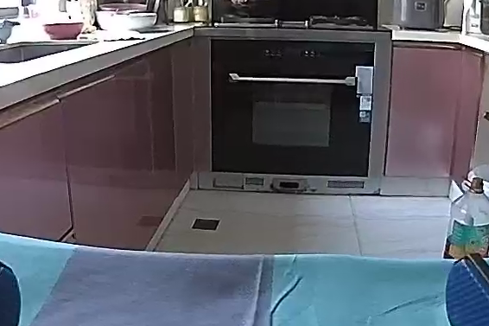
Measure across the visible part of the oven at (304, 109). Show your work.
Physical size: about 83.4 cm
Opposite edges: (211, 107), (387, 112)
Size in the image = sqrt((387 - 211)^2 + (112 - 107)^2) = 176 px
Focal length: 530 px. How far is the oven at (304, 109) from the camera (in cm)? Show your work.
Depth = focal length * physical size / size in the image = 530 * 83.4 / 176 = 251.1 cm
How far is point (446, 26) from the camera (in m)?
2.51
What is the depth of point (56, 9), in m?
2.26
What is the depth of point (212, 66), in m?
2.50
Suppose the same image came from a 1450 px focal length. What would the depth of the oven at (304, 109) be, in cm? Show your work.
Depth = focal length * physical size / size in the image = 1450 * 83.4 / 176 = 687.1 cm
